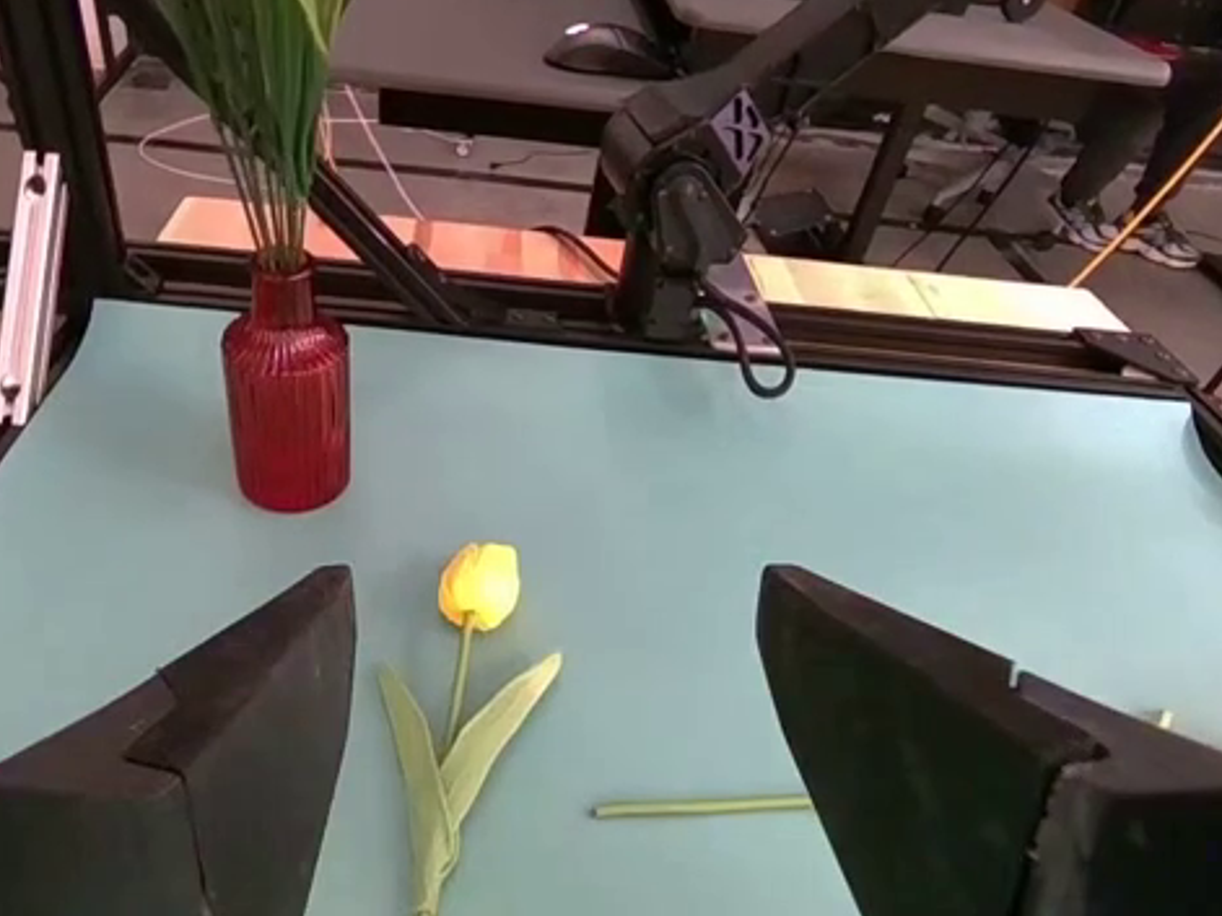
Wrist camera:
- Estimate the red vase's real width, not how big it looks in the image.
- Around 5.5 centimeters across.
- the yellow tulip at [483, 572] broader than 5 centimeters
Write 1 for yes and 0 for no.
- 0
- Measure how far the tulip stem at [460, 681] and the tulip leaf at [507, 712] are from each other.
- My estimate is 3.4 centimeters.
